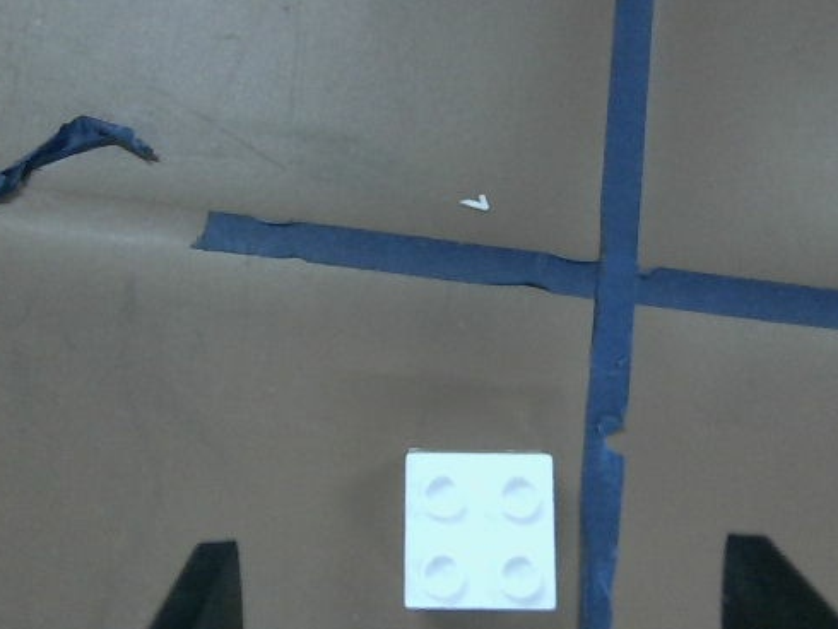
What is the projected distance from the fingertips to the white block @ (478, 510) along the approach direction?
To be level with the white block @ (478, 510), the gripper must still advance 0.008 m.
